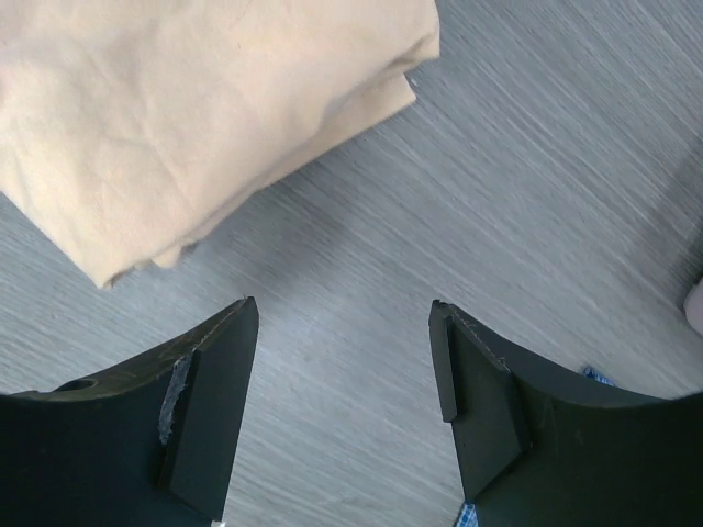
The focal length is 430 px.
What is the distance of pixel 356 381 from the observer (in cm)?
25.8

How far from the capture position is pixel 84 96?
17.5 cm

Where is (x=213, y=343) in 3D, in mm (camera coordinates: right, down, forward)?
(-34, 19, 103)

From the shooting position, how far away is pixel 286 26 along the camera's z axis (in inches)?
6.28

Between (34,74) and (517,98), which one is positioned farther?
(517,98)

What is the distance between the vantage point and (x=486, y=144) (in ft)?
0.83

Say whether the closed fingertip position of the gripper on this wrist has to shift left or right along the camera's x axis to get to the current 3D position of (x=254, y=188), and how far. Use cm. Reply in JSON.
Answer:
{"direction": "left", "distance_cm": 4.1}

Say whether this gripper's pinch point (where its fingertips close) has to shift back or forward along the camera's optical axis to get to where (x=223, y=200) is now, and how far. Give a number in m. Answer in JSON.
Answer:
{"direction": "forward", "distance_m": 0.038}

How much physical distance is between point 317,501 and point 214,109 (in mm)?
231

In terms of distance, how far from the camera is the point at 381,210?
0.805ft

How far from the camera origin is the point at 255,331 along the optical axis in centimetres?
14.7

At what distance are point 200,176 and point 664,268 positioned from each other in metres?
0.30

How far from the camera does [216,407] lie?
10.6 centimetres

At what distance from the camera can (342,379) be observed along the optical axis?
0.838 ft

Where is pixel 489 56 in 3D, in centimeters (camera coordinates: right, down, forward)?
(7.8, -11.9, 24.6)

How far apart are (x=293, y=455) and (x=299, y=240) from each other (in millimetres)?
128

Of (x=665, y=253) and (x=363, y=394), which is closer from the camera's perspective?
(x=363, y=394)

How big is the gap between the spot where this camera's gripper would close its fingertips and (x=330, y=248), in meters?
0.10

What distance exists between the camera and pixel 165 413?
0.08 meters

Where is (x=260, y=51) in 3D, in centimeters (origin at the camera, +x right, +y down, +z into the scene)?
(-3.4, -7.8, 15.8)

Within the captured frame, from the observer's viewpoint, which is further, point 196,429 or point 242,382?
point 242,382

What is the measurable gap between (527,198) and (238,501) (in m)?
0.25

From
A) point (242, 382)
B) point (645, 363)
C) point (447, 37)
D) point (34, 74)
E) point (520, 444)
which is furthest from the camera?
point (645, 363)

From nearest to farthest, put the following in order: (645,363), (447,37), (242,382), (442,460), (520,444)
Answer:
(520,444) → (242,382) → (447,37) → (442,460) → (645,363)

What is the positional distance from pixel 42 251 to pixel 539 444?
0.23 m

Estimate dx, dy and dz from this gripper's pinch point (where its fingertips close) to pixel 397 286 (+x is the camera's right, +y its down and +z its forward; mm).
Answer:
(29, -5, 105)

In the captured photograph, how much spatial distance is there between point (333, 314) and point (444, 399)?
0.382 feet
